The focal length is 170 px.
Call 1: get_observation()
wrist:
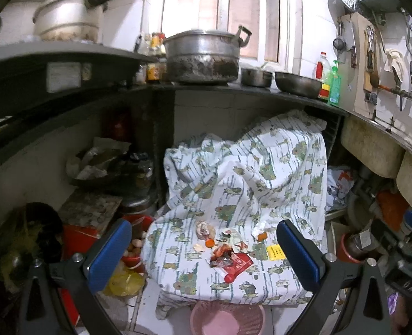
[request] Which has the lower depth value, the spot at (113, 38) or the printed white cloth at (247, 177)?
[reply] The printed white cloth at (247, 177).
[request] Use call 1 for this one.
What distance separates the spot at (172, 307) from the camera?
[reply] 18.3in.
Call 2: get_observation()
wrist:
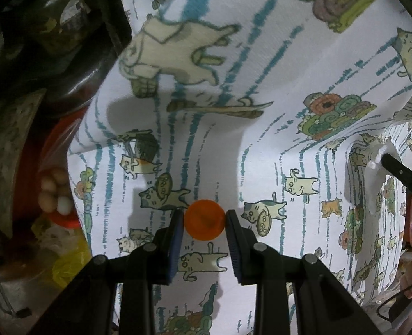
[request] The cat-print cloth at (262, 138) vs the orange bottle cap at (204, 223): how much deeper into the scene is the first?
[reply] 1.6in.
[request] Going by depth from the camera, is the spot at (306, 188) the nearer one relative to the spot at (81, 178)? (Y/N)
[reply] N.
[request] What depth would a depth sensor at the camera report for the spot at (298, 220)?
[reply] 6.7in.
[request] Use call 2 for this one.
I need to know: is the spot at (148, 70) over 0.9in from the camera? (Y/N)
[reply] Y.
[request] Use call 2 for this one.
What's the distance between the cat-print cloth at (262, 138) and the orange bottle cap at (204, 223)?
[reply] 3.7in.
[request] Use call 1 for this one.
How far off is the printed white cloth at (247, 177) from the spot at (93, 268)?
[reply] 19.1in.
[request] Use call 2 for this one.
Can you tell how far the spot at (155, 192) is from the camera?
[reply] 6.6in.
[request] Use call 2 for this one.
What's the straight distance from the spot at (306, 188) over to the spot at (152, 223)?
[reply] 7.0in.
